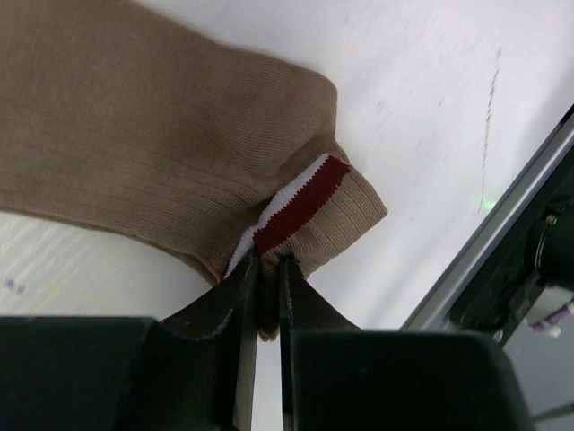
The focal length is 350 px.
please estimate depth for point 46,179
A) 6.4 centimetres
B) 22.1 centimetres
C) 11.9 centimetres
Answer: C
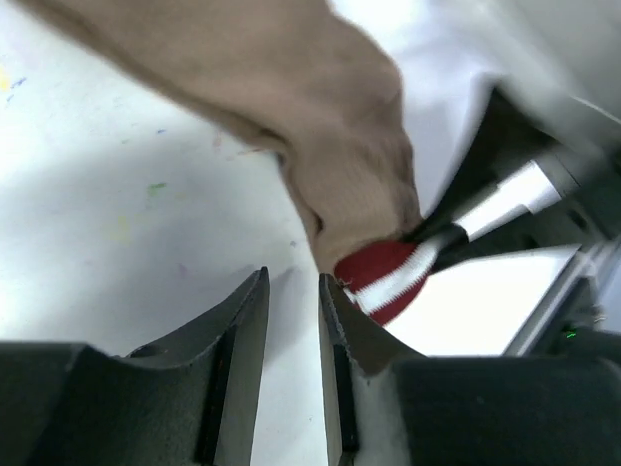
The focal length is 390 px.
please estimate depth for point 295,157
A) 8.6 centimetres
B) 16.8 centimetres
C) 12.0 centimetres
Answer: B
